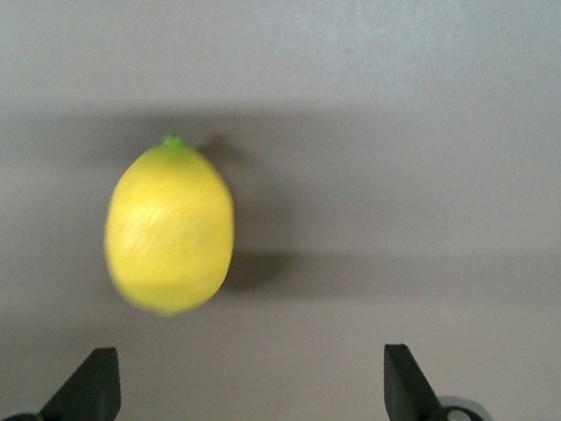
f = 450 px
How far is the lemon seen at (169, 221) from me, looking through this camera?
19.3 centimetres.
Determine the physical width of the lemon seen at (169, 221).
5.7 centimetres.
